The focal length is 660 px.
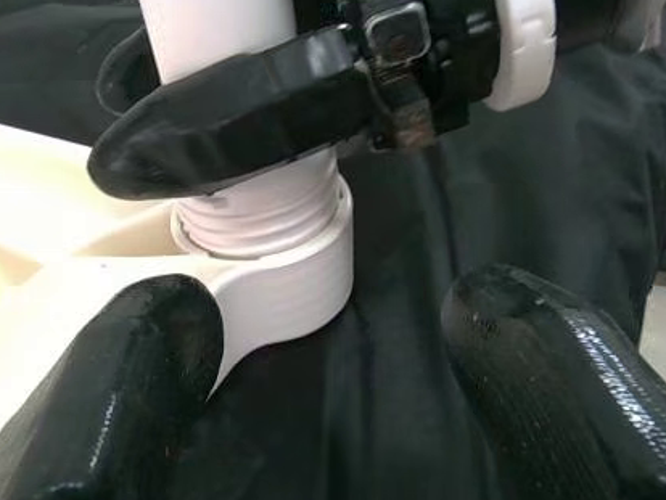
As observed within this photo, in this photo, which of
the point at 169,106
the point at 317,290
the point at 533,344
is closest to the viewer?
the point at 533,344

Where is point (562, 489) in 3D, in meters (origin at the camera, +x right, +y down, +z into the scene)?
(0.023, 0.024, 0.067)

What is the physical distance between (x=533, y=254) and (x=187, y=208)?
12.8cm

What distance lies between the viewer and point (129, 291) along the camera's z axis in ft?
0.29

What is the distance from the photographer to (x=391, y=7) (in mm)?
133

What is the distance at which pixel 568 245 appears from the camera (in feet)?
0.80

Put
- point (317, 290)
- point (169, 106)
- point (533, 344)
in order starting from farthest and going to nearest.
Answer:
1. point (317, 290)
2. point (169, 106)
3. point (533, 344)

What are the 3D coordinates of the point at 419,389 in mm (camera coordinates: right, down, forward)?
(26, 43, 200)

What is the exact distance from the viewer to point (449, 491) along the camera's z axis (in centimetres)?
17.6

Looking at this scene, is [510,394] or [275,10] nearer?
[510,394]

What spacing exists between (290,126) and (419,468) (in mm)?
102

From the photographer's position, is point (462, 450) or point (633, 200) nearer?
point (462, 450)

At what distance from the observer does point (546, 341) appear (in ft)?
0.24

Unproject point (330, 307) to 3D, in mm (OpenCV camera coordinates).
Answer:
(-1, 19, 207)

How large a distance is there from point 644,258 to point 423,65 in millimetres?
150

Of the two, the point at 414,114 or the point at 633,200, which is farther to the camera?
the point at 633,200

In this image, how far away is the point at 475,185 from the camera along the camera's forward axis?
271 millimetres

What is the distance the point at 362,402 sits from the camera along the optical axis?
0.20 meters

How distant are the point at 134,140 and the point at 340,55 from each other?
0.161 ft

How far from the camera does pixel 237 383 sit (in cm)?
20.5

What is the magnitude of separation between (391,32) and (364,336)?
0.360ft

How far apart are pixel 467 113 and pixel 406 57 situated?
1.08 inches

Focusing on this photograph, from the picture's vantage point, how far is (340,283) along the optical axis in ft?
0.67
